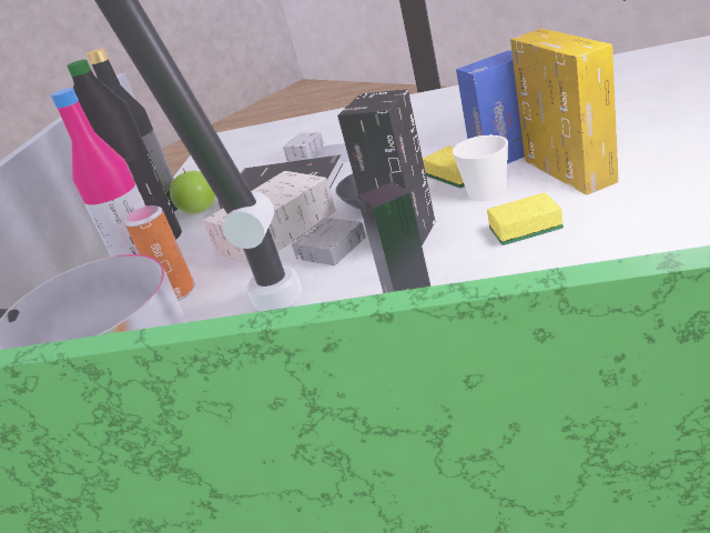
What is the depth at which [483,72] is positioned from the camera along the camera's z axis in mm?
1025

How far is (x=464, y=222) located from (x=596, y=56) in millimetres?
284

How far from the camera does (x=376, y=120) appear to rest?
33.65 inches

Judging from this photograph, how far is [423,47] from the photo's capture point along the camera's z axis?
102.93 inches

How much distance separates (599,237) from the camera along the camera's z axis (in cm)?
86.1

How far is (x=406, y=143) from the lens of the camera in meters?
0.895

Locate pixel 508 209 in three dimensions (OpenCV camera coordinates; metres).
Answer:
(0.210, -0.078, 0.915)

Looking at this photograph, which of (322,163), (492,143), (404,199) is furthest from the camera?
(322,163)

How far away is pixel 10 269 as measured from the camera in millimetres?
1139

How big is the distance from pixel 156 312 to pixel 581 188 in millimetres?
605

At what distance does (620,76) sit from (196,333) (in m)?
1.187

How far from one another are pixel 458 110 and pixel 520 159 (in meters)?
0.307

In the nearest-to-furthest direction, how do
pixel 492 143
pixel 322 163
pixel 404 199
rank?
1. pixel 404 199
2. pixel 492 143
3. pixel 322 163

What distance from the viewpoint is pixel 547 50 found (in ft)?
3.006

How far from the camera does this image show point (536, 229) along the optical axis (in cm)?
89.4

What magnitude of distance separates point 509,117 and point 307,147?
413mm

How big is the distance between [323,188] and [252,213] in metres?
0.273

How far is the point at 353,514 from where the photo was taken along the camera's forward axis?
47.3 cm

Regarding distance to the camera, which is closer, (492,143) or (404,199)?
(404,199)

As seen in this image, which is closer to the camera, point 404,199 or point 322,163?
point 404,199

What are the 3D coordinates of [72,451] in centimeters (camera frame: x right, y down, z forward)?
(-19.0, 12.5, 46.5)

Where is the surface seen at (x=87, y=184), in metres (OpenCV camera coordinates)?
(-0.369, -0.113, 0.953)

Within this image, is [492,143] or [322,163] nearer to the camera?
[492,143]
